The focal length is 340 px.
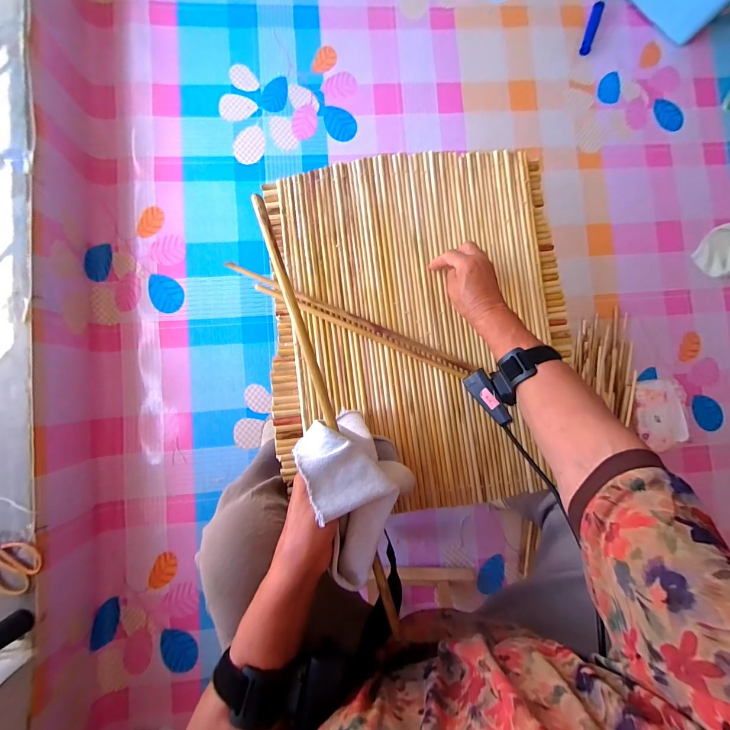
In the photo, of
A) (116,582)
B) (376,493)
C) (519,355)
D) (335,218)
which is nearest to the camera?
(376,493)

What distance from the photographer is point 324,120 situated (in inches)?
30.22

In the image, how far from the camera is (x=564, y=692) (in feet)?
0.71

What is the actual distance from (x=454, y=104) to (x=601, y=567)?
926 mm

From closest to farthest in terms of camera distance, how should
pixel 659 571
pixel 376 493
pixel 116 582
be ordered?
pixel 659 571
pixel 376 493
pixel 116 582

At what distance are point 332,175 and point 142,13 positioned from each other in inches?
26.66

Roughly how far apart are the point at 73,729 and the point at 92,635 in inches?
5.21

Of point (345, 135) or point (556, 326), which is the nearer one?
point (556, 326)

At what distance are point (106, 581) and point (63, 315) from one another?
528mm

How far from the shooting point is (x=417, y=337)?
19.28 inches

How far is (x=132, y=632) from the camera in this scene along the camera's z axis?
0.68 m

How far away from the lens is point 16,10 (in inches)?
22.08

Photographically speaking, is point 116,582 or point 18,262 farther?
point 116,582

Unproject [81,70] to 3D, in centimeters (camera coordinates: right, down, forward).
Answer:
(-58.0, -60.2, 69.9)

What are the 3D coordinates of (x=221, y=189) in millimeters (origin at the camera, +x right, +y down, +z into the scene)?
(-310, -379, 739)

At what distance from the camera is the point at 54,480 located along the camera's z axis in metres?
0.61

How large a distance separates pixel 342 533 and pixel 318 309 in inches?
11.25

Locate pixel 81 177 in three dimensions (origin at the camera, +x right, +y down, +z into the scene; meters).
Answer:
(-0.569, -0.376, 0.687)

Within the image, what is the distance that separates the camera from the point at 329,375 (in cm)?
47.4

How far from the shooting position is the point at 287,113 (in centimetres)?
75.9

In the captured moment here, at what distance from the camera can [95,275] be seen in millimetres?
704

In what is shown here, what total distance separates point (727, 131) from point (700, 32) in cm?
24.1
